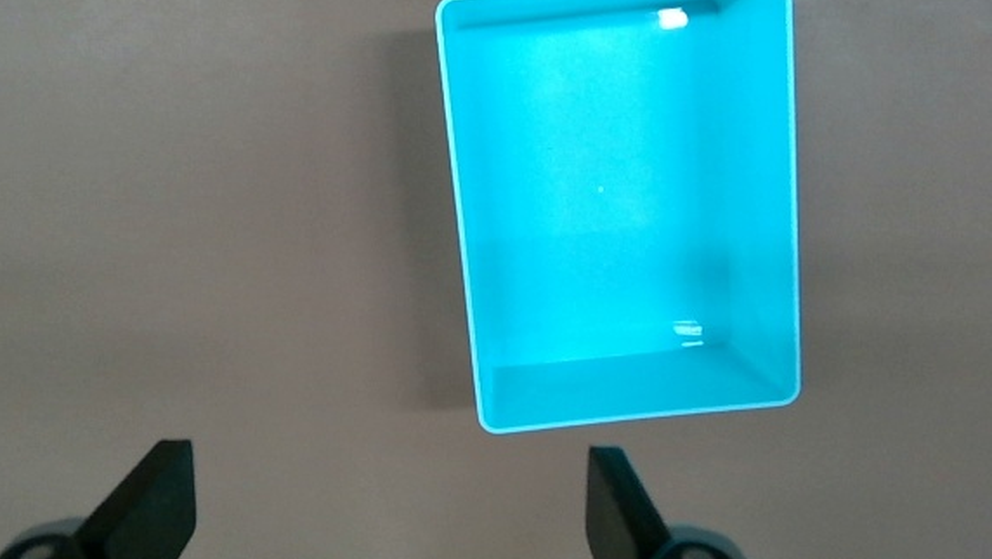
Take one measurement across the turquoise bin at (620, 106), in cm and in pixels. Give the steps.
Actual size ≈ 25.7 cm
Edge pixels: (458, 213), (795, 180)
Apparent size = √((795 - 458)² + (213 - 180)²) = 339 px
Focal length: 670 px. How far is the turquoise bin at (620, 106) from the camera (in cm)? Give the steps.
Distance from the camera = focal length × actual size / apparent size = 670 × 25.7 / 339 = 50.8 cm
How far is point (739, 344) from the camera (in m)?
0.565
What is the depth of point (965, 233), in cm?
57.4
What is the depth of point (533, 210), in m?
0.575
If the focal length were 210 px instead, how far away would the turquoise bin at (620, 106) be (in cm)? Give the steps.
Distance from the camera = focal length × actual size / apparent size = 210 × 25.7 / 339 = 15.9 cm
